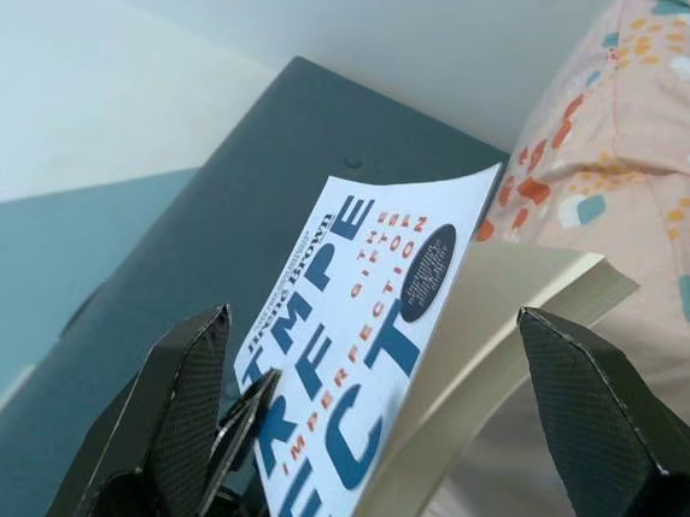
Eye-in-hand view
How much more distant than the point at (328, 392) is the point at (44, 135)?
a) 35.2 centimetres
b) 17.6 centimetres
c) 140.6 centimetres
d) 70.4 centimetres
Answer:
d)
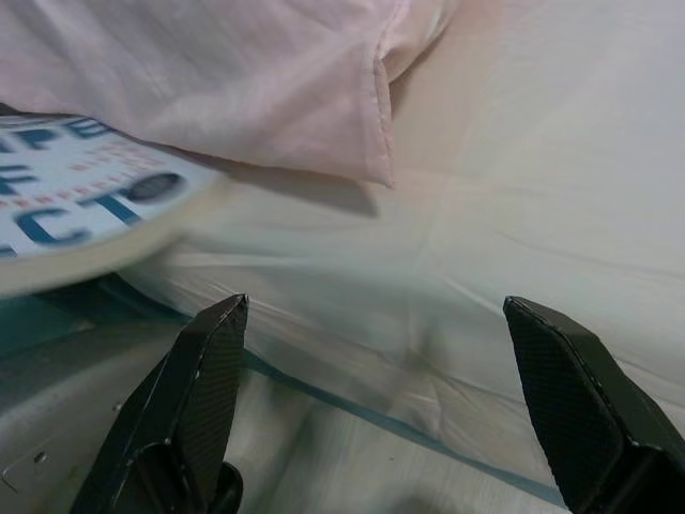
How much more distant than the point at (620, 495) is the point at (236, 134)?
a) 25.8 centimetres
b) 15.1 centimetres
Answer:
b)
